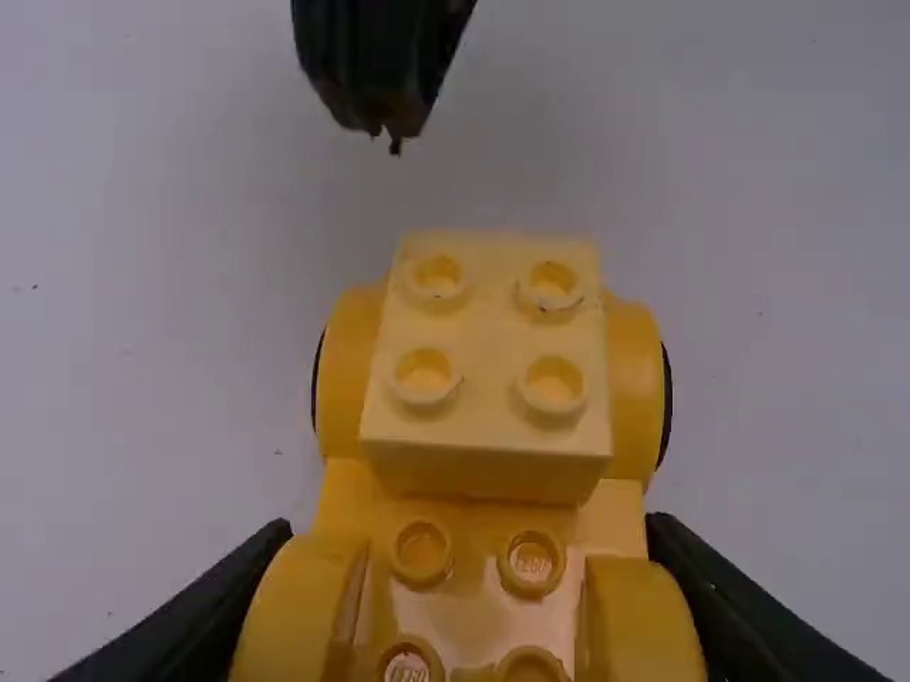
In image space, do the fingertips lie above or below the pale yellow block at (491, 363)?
below
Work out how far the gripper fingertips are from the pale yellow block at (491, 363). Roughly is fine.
4 cm
